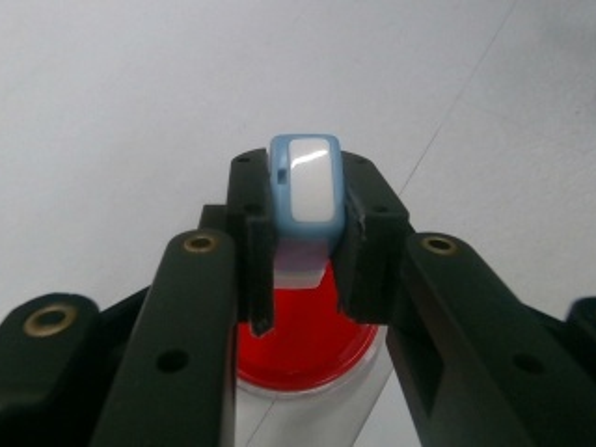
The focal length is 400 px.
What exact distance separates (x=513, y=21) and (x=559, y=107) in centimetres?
7.2

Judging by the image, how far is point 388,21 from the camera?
260 mm

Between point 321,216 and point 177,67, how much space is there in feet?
0.597

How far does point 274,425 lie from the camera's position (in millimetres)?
149

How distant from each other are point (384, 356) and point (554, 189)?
0.122m

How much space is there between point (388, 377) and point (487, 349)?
11.2cm

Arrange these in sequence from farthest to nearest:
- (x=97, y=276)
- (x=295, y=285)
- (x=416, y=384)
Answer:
(x=97, y=276) → (x=295, y=285) → (x=416, y=384)

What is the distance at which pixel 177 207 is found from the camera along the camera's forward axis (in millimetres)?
189

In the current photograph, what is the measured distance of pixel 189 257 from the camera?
7.3 centimetres

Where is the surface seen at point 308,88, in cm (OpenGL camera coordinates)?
(0.5, 7.7, -22.9)

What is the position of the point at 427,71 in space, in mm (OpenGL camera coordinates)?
(75, 88, -240)

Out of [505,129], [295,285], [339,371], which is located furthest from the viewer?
[505,129]

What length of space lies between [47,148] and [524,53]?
278 mm

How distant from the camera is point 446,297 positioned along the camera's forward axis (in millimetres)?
67

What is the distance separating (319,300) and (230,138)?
10.1 centimetres

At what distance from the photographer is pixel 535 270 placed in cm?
18.4

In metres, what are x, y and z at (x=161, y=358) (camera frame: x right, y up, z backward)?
(-0.018, -0.018, -0.052)

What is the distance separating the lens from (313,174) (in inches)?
3.85

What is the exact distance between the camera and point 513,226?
0.194m

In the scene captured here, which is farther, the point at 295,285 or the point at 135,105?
the point at 135,105

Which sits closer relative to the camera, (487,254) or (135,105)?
(487,254)

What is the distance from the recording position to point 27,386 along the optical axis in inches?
1.86

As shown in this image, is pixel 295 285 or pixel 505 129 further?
pixel 505 129
